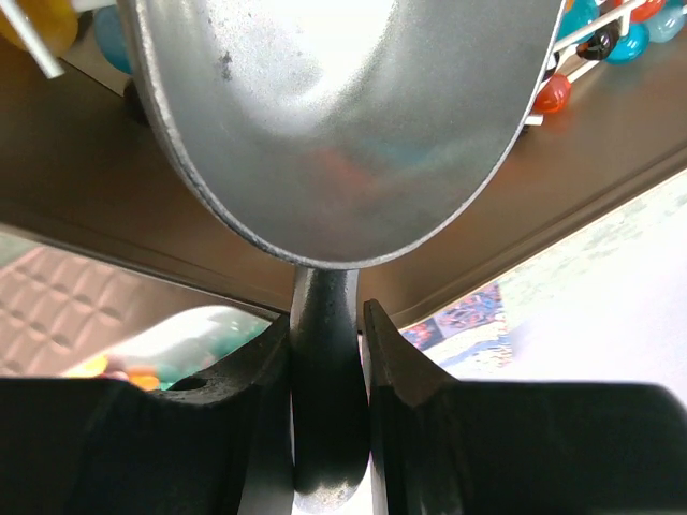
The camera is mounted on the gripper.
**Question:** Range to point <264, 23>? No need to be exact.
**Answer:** 9 centimeters

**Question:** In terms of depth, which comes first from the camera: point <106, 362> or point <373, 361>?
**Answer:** point <373, 361>

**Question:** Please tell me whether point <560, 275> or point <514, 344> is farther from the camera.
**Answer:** point <514, 344>

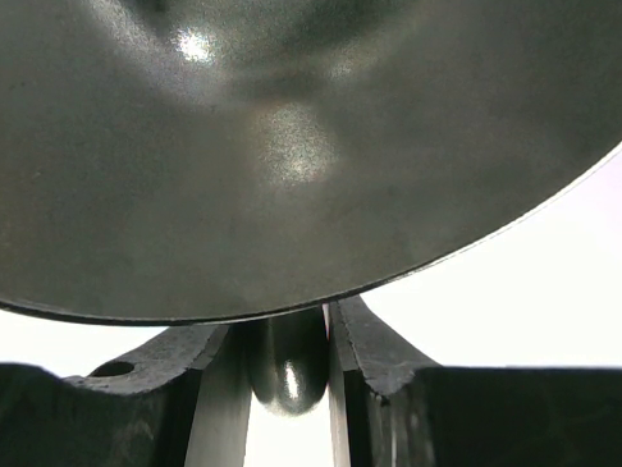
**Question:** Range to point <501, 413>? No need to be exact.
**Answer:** 3 centimeters

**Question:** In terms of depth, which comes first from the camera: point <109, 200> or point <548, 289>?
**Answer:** point <109, 200>

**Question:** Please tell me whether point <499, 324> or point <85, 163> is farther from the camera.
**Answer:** point <499, 324>

